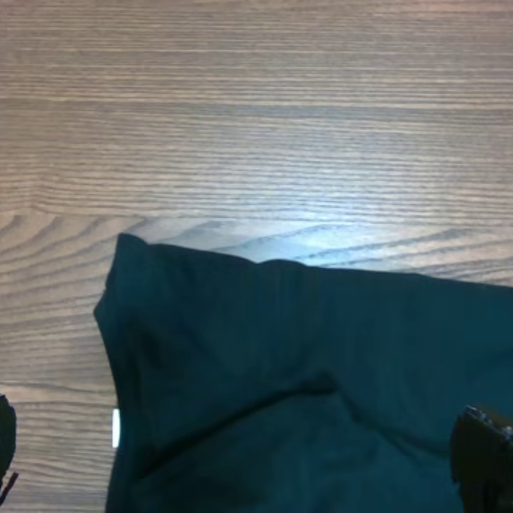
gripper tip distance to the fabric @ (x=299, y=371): 23.6 cm
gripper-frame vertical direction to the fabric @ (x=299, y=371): down
